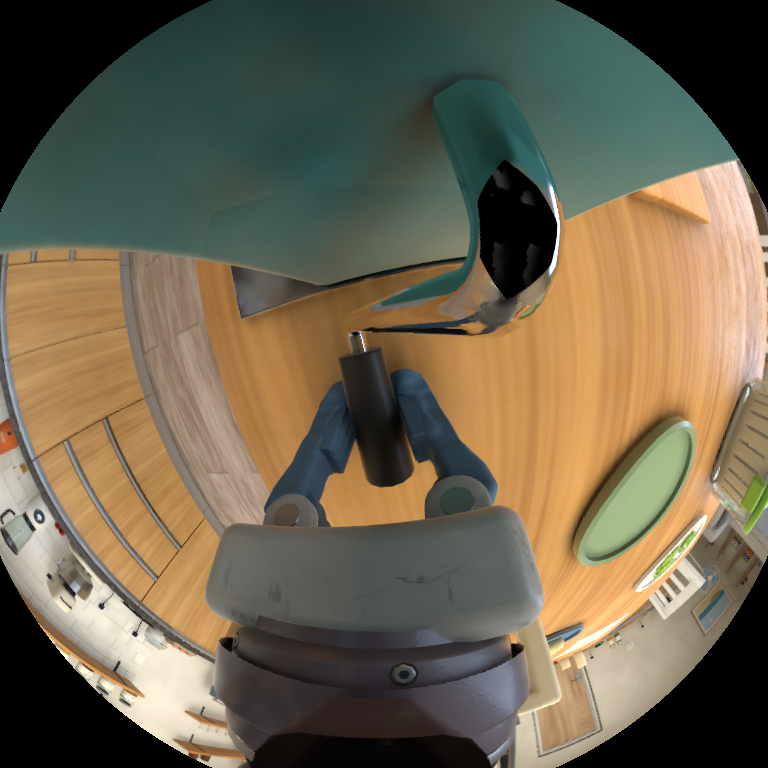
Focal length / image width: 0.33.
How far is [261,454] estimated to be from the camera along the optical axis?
0.157m

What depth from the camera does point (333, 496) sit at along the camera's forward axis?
6.41 inches

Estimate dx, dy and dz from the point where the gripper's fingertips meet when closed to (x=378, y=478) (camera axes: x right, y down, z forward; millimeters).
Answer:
(1, 35, -20)

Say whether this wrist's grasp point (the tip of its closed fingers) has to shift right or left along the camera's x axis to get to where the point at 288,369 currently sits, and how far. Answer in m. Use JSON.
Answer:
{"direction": "left", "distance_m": 0.051}

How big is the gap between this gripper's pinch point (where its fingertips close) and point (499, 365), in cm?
6.9

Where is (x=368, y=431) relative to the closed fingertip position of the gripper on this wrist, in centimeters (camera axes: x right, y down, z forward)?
(-0.3, 1.4, -2.5)

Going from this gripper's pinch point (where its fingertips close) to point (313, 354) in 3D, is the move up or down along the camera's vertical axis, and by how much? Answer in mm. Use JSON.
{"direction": "up", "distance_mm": 21}

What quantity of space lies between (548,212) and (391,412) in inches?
3.50

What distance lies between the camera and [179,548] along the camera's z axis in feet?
2.794

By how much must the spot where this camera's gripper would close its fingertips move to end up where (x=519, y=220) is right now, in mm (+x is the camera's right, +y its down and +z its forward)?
(16, -20, -105)

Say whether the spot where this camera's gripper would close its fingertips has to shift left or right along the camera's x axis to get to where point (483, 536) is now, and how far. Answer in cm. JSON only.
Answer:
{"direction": "right", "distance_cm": 2.1}

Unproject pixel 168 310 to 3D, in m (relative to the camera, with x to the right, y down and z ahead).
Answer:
(-1.064, -0.363, 0.896)

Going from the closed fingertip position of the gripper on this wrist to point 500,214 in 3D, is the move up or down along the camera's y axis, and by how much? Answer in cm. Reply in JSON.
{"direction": "up", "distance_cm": 2.1}

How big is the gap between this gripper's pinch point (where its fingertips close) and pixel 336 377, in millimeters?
28

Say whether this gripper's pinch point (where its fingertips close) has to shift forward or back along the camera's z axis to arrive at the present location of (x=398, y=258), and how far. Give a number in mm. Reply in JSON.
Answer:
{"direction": "back", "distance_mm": 37}

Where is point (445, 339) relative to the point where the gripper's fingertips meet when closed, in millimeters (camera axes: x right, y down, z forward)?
(35, -28, 5)

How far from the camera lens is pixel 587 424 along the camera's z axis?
0.445 ft

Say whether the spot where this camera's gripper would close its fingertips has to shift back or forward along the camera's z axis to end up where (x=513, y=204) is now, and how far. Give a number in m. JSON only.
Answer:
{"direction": "back", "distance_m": 0.106}
